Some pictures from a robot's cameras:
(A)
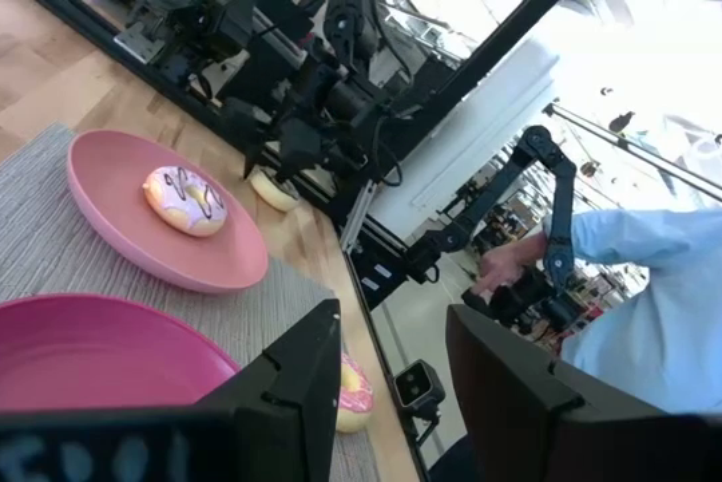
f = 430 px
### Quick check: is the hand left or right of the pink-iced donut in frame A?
Right.

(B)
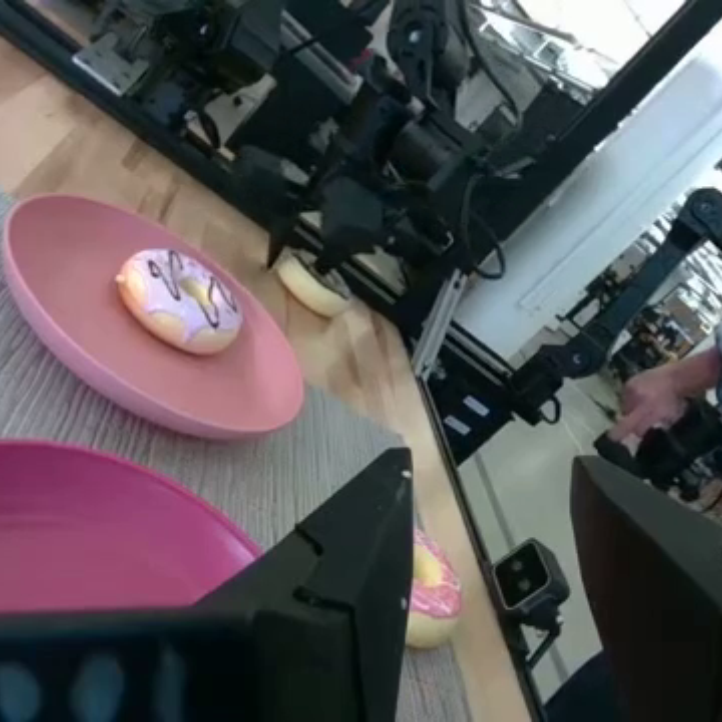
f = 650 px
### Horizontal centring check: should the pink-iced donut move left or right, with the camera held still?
Right.

